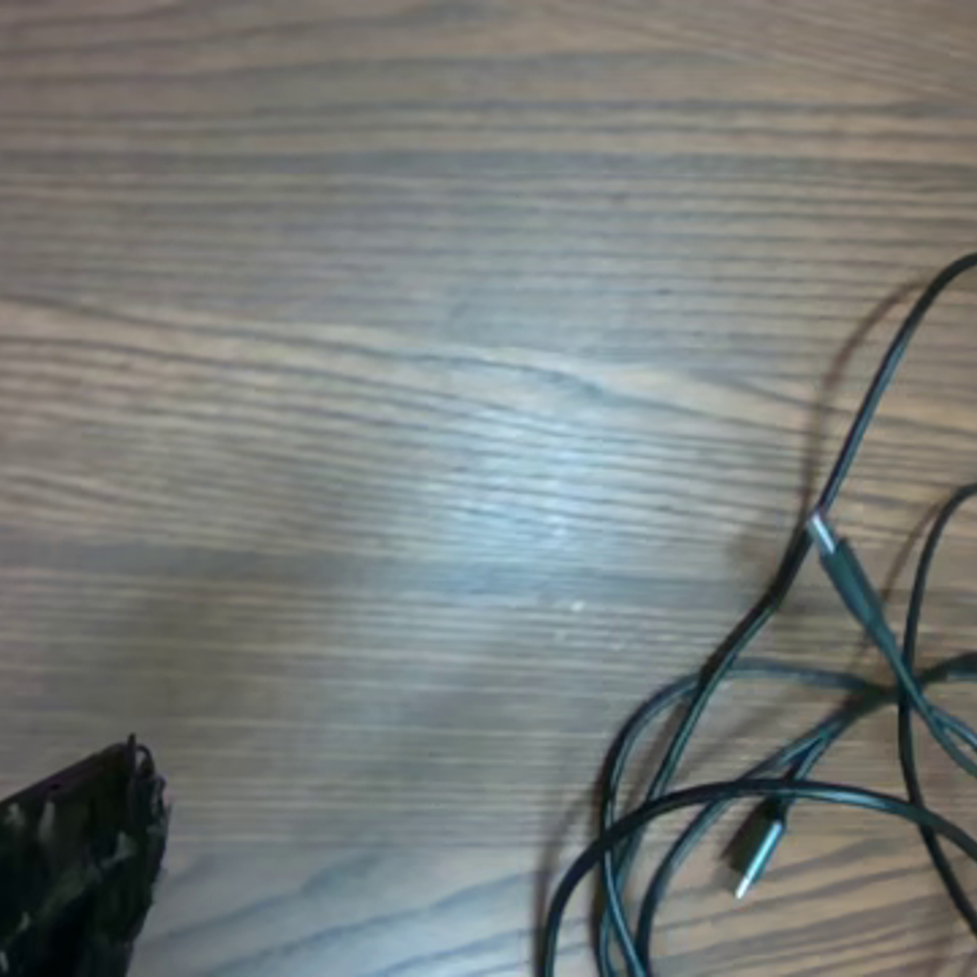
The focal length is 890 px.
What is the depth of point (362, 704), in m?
0.276
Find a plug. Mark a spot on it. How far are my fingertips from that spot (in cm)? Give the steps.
Where the fingertips would meet: at (596, 802), depth ~ 9.5 cm
Plug: at (755, 839), depth ~ 30.4 cm
Forward = object depth - fingertip depth = 30.4 - 9.5 = 20.9 cm
Right of the fingertips ~ 5.3 cm
Down from the fingertips ~ 8.7 cm
Total distance = sqrt(forward**2 + right**2 + down**2) = sqrt(20.9**2 + 5.3**2 + 8.7**2) = 23.3 cm
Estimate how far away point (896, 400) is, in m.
0.333
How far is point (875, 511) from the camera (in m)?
0.328
